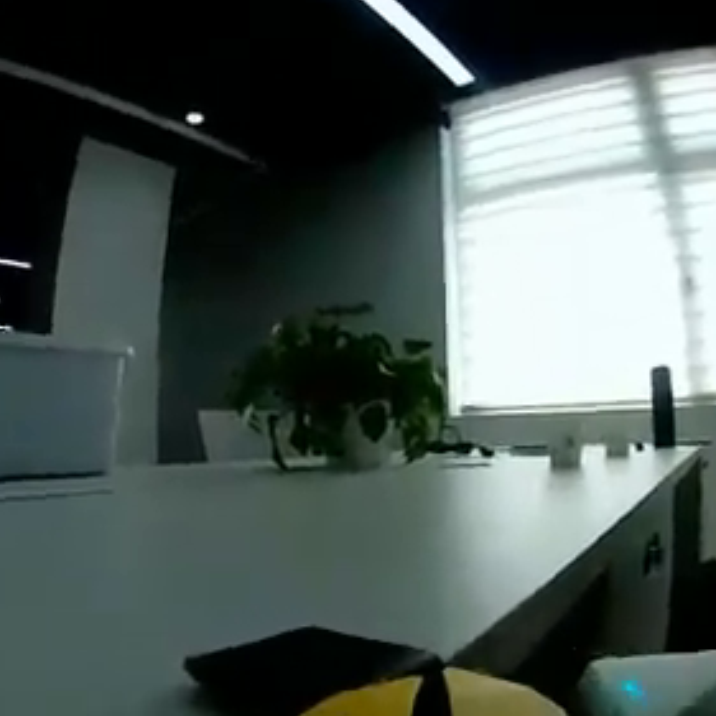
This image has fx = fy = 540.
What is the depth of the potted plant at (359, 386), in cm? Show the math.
Actual span ≈ 40.7 cm
Edge pixels: (235, 386), (444, 386)
Span in the image = 444 - 235 = 209 px
Distance = focal length * actual span / span in the image = 540 * 40.7 / 209 = 105.2 cm
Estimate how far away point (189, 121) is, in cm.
256.4
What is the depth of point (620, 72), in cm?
227.7
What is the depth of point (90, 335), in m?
2.541
